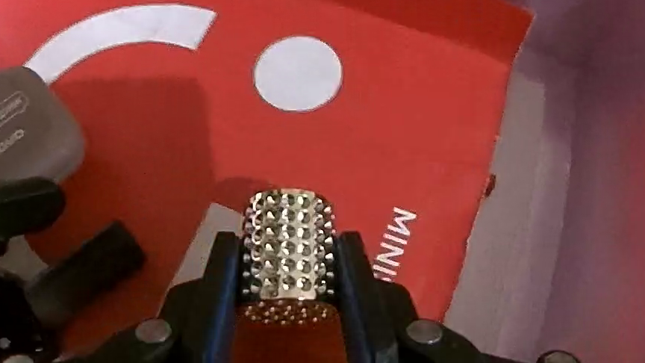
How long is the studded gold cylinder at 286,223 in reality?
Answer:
It's about 0.035 m long.
